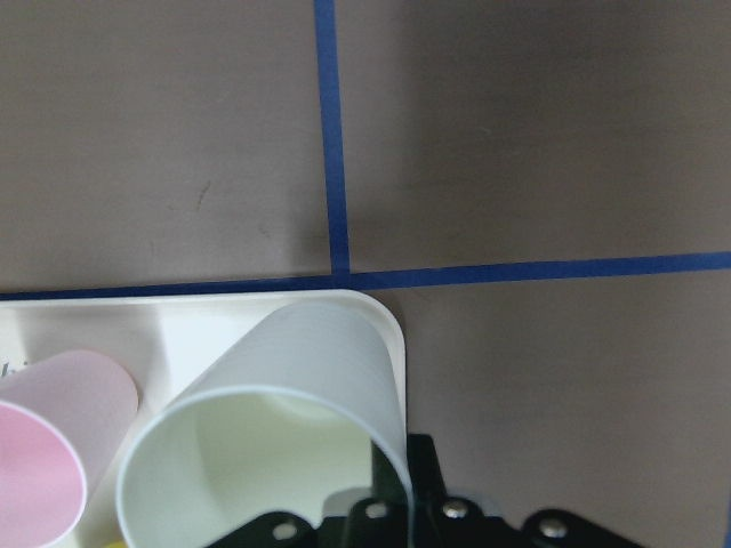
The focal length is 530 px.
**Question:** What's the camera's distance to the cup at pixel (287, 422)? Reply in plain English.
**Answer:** The cup at pixel (287, 422) is at a depth of 8.0 in.

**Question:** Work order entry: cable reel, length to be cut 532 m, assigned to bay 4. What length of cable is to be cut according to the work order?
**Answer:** 532 m

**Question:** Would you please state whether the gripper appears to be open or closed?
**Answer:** It appears to be open.

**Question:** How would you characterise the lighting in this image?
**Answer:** The lighting is rather dim, with soft shadows across the surface.

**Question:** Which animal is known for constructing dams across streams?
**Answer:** The beaver

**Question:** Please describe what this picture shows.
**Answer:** A pale bluish-white cup and a pink cup are on a white tray, which rests on a grey-brown surface marked with blue lines, with part of a black gripper visible at the bottom edge.

